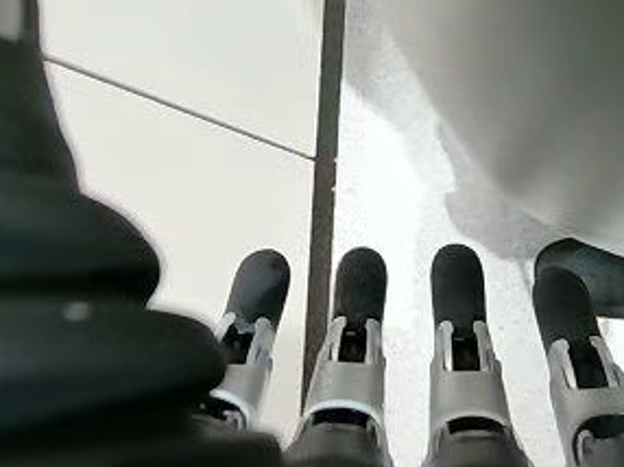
The surface at [123, 101] lies at roughly 38 cm from the camera.
The surface at [409, 166] lies at roughly 60 cm from the camera.
The segment joining the surface at [324, 77] and the surface at [123, 101] has a length of 24 cm.
Relative to the camera, the surface at [217, 138] sits at a depth of 46 cm.
Along the viewing axis, the surface at [324, 77] lies beyond the surface at [210, 304] by 14 cm.
The distance from the camera to the surface at [315, 177] comes out to 58 cm.
From where the picture was taken, the surface at [317, 151] is about 58 cm away.
Straight-line distance, the surface at [409, 166] to the surface at [210, 304]: 23 cm.
